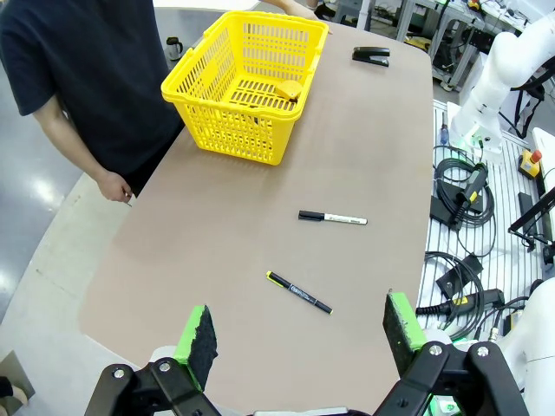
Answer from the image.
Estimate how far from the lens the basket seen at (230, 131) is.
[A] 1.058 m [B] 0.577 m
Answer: B
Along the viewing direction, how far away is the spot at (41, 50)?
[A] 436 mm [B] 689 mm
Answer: A
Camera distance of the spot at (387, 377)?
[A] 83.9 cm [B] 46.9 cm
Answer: B
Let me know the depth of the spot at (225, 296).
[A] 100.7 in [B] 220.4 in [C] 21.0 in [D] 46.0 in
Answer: C
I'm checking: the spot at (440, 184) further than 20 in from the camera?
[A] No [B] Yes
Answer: B
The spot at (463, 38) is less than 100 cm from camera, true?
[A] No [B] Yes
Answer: A
